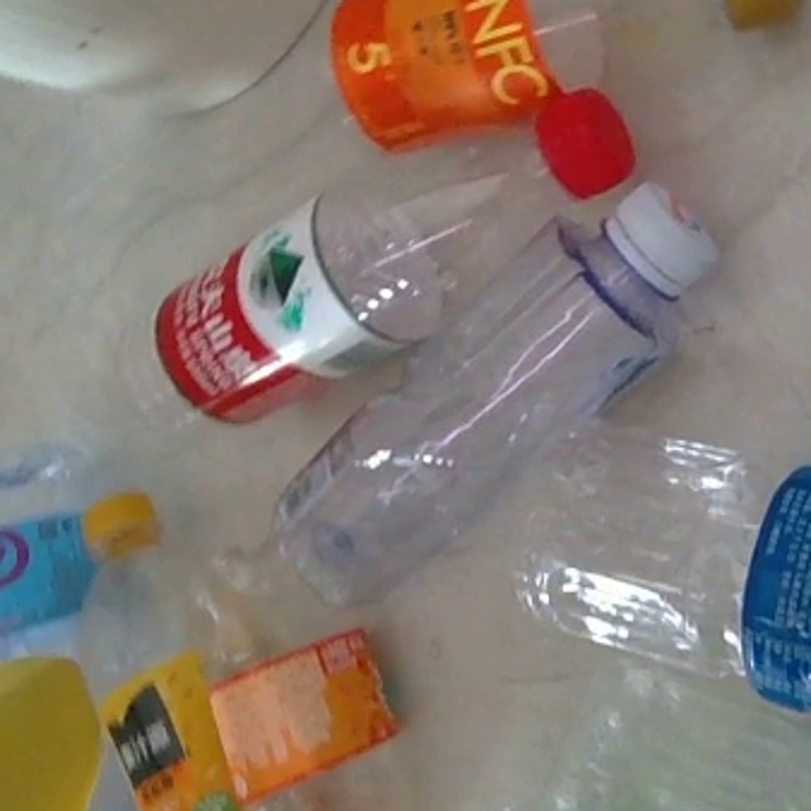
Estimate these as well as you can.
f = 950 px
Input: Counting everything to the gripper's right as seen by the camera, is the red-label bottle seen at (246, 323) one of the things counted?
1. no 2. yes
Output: 1
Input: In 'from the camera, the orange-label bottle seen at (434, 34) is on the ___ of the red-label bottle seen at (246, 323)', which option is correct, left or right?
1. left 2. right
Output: 2
